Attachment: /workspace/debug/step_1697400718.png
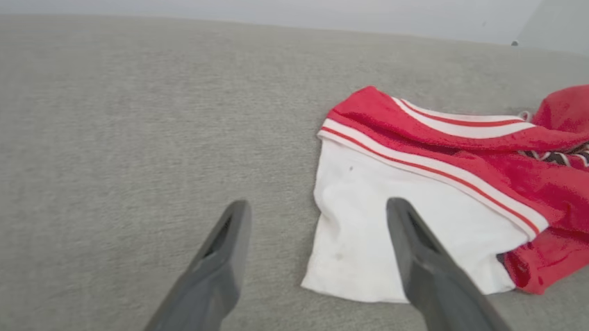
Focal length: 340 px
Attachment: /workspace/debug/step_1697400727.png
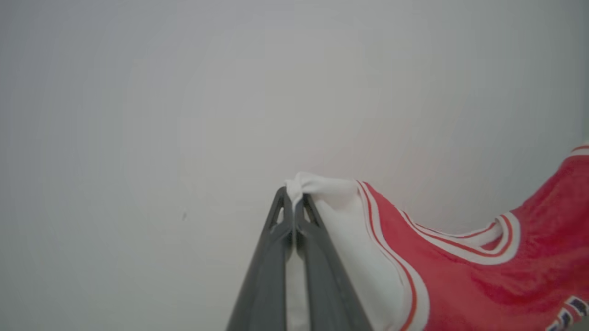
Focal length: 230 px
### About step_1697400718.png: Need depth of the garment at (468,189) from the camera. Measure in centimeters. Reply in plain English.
22.2 centimetres.

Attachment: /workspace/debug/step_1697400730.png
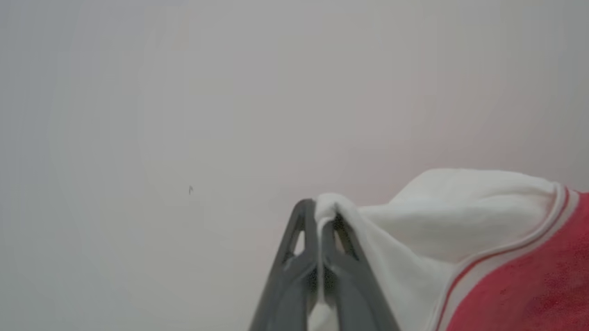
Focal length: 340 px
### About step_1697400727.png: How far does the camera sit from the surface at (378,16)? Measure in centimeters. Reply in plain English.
35.7 centimetres from the camera.

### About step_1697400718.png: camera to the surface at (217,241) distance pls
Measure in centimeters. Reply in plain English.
It's about 8.8 centimetres away.

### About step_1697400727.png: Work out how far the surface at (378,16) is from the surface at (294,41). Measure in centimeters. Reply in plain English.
About 14.4 centimetres.

